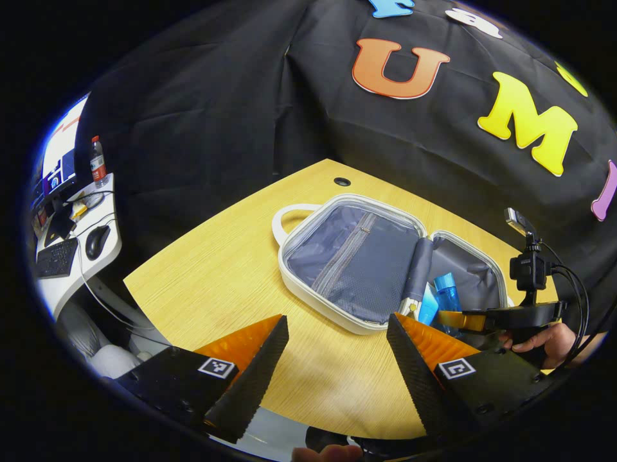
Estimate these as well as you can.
The z-distance from the camera to the spot at [429, 344] is 83 mm.
Ranking the spot at [465, 301] and the spot at [508, 187] by depth, the farther comes out as the spot at [508, 187].
In this image, the depth of the spot at [433, 283] is roughly 322 mm.
The actual distance between the spot at [508, 187] and the spot at [299, 308] is close to 701 mm.
